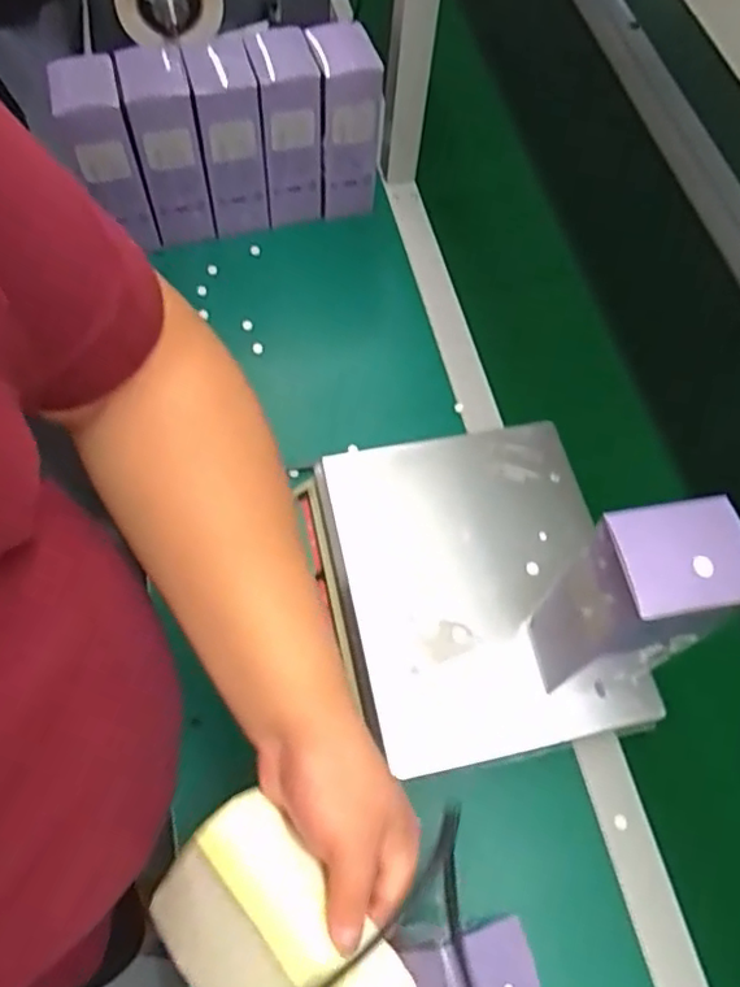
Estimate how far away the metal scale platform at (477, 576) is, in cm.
62.6
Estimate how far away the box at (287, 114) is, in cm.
87.5
